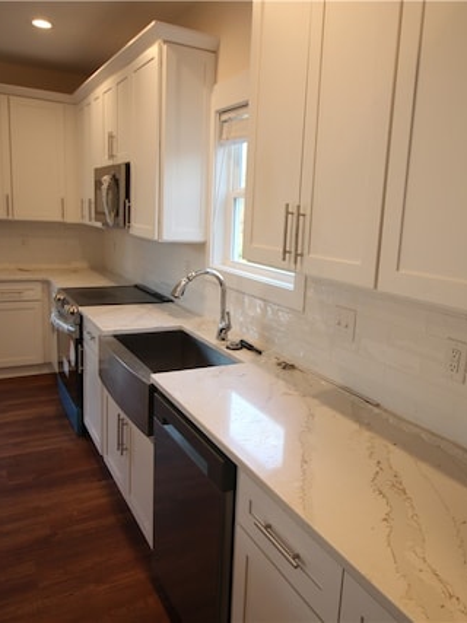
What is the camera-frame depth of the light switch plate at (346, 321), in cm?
178.5
